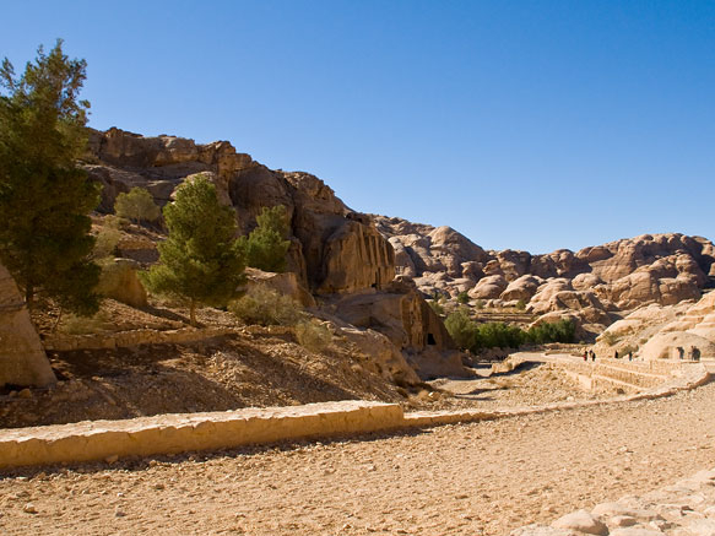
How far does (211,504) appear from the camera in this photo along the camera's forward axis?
5.94 metres

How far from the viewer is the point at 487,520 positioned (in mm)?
5359

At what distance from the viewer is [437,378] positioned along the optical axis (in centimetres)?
4183

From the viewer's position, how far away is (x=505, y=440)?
9743 millimetres

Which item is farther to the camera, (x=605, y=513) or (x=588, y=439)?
(x=588, y=439)

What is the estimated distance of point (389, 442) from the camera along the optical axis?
30.9 ft

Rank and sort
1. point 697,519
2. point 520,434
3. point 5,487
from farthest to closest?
point 520,434, point 5,487, point 697,519

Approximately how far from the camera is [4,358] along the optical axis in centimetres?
1164

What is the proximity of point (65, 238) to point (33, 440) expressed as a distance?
26.8 ft

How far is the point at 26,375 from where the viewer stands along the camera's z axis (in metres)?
11.7

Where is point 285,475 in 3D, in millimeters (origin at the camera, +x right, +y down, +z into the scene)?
(-837, 2434, 7199)

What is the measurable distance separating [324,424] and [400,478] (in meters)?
2.59

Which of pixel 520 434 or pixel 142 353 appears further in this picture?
pixel 142 353

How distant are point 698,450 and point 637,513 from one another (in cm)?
486

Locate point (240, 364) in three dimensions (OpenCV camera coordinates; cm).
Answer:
(-296, 248, 1576)

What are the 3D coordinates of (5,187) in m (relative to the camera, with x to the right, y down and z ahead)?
(-7.77, -1.80, 13.95)

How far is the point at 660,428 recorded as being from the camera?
35.6 feet

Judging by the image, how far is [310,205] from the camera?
56771 mm

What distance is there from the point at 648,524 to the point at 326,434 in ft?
18.5

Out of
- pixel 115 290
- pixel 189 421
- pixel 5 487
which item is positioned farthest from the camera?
pixel 115 290

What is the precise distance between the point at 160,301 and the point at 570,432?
47.4 feet

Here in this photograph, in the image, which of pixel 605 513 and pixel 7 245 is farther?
pixel 7 245

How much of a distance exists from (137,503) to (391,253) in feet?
174
